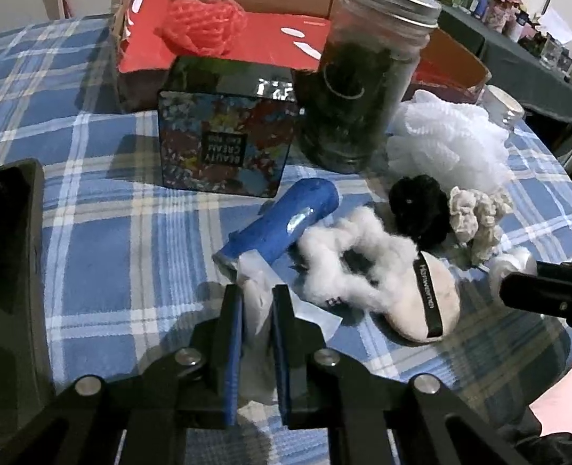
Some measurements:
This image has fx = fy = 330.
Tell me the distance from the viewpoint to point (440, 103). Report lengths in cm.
Somewhere near 21.0 cm.
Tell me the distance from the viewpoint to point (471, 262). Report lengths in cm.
Somewhere near 19.6 cm.
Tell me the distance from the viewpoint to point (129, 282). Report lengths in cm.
Somewhere near 14.1 cm.
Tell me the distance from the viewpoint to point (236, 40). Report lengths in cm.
Somewhere near 31.3 cm.
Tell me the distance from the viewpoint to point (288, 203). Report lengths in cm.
Somewhere near 17.0 cm.
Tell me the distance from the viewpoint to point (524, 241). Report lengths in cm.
Somewhere near 22.5 cm.
